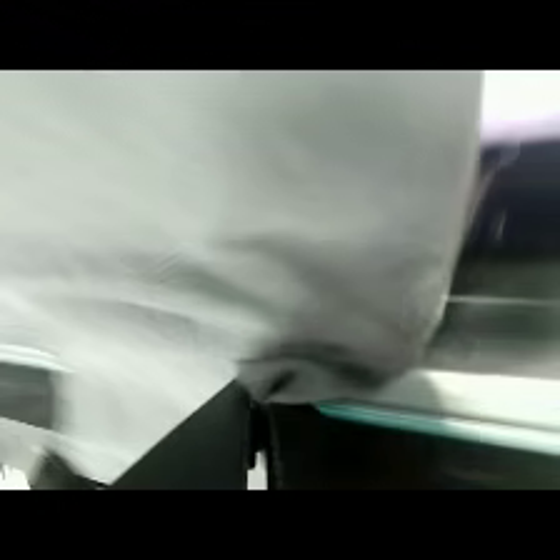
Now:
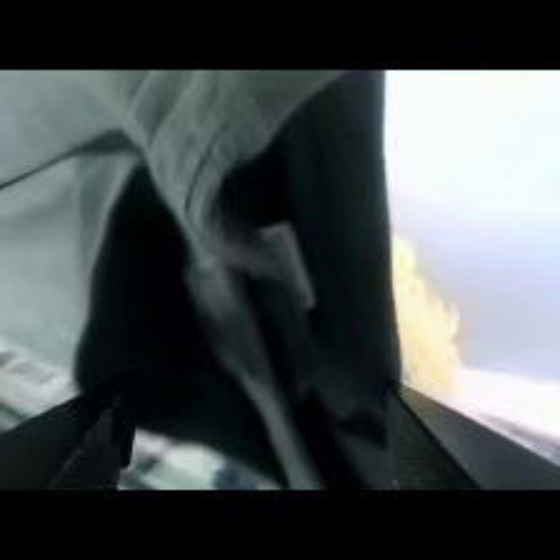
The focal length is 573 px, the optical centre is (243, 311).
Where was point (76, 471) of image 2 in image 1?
on the gripper
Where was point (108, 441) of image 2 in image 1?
on the gripper
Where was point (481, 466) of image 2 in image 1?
on the gripper
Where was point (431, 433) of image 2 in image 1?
on the gripper
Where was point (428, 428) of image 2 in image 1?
on the gripper
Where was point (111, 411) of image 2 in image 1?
on the gripper
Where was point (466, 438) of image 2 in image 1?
on the gripper
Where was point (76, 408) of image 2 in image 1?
on the gripper
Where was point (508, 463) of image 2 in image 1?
on the gripper
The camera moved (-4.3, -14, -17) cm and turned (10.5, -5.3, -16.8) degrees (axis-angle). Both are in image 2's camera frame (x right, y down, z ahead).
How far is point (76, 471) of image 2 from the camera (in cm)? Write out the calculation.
Same point in image 1: it moves with the camera, so can't triangulate
Depth ~ 12.8 cm
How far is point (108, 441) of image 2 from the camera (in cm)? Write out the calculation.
Same point in image 1: it moves with the camera, so can't triangulate
Depth ~ 14.5 cm
